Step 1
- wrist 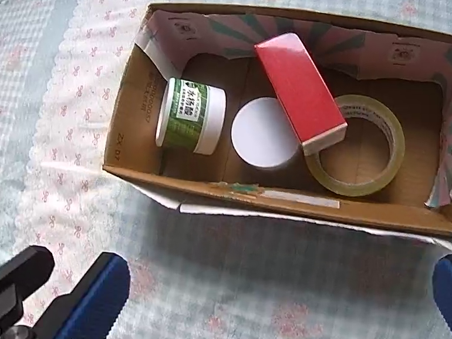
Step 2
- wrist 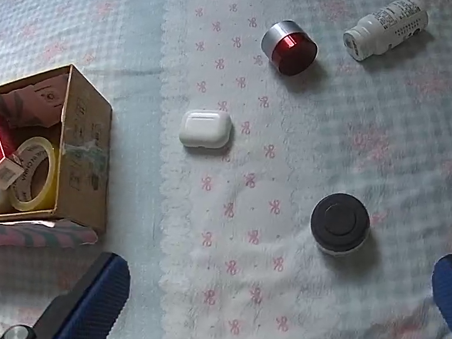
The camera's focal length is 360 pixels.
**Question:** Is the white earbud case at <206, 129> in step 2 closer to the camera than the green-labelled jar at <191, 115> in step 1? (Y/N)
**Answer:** N

